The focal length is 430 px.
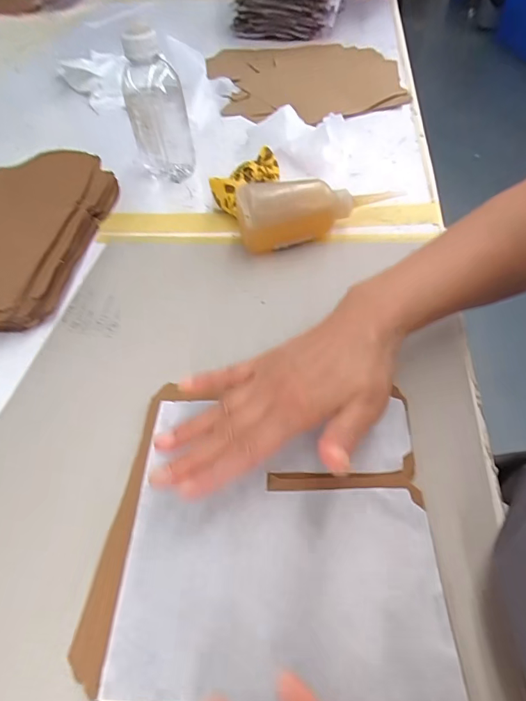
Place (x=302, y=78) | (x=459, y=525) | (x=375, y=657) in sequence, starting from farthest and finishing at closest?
1. (x=302, y=78)
2. (x=459, y=525)
3. (x=375, y=657)

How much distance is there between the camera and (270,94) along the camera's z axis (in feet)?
2.789

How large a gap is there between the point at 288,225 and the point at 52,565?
365 millimetres

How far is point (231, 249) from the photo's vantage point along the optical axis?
0.458m

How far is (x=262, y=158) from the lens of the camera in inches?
19.71

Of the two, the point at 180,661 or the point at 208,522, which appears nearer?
the point at 180,661

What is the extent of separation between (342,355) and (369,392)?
30 mm

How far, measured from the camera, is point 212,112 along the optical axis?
687 mm

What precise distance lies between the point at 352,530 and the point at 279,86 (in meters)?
0.830

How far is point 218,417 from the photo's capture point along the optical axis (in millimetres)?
273

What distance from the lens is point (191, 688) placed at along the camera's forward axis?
0.220 meters

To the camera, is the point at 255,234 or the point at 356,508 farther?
the point at 255,234

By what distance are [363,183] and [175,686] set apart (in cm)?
52.9

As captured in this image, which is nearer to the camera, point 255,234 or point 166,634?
point 166,634

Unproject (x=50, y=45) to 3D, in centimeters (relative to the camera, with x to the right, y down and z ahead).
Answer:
(-48.8, -70.0, 98.2)

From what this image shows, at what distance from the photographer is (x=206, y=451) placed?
25.8cm

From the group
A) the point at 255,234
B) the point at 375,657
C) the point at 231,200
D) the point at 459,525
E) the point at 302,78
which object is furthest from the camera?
the point at 302,78

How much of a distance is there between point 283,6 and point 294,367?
3.097 feet

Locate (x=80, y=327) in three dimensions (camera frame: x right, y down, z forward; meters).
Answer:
(-0.172, -0.022, 0.402)

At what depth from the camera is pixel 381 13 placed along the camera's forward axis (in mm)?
1149

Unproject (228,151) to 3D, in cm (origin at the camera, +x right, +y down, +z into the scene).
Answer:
(-5.4, -30.9, 66.6)

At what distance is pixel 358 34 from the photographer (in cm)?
113.6

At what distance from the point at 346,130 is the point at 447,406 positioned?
44.0 centimetres
